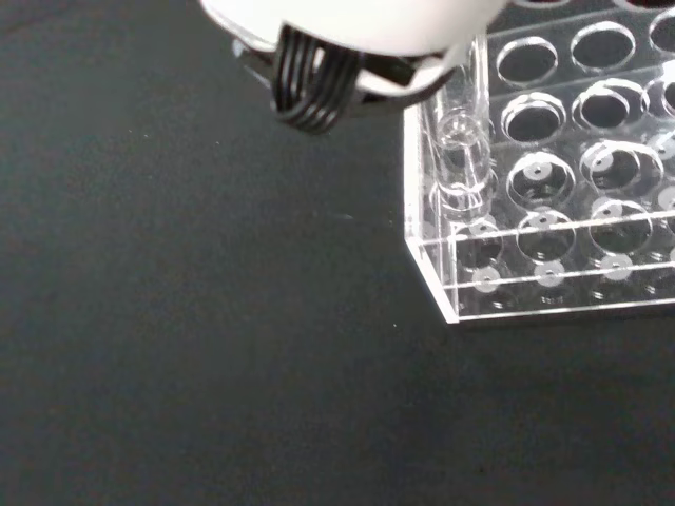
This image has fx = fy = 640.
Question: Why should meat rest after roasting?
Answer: Resting lets the juices settle back into the meat so fewer run out when it is cut.

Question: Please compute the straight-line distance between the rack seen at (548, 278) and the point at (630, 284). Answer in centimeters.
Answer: 2.9

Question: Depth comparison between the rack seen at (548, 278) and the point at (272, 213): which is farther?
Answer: point at (272, 213)

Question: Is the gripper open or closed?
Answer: It looks closed or nearly closed

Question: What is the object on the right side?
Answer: A clear plastic test tube rack

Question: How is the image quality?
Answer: The image is somewhat grainy and soft, with bright glare on the white and clear parts.

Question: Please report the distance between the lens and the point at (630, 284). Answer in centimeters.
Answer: 24.5

